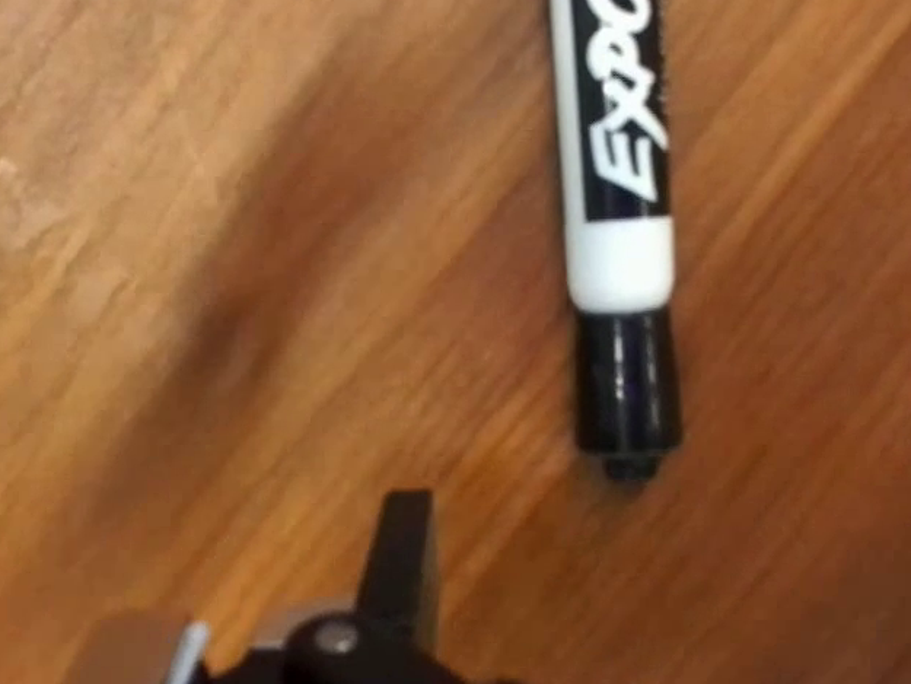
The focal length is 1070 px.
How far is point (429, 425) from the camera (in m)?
0.181
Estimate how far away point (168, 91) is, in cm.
16.8
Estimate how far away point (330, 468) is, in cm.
18.1
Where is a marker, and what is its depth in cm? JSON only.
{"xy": [631, 111], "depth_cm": 16.2}
